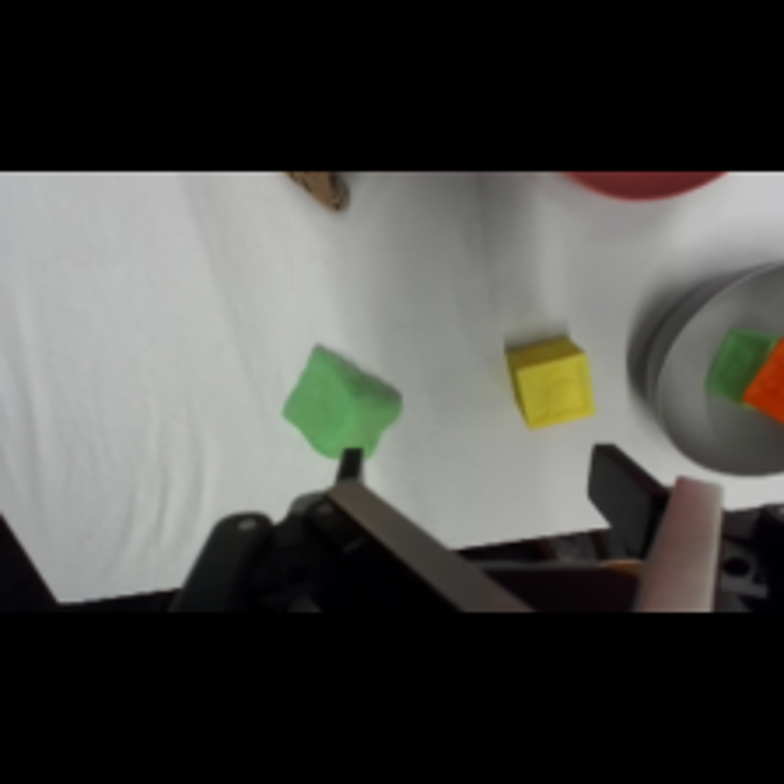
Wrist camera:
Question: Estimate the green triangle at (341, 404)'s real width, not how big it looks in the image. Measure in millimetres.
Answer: Looks like 88 mm.

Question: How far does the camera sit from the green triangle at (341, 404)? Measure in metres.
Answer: About 0.364 m.

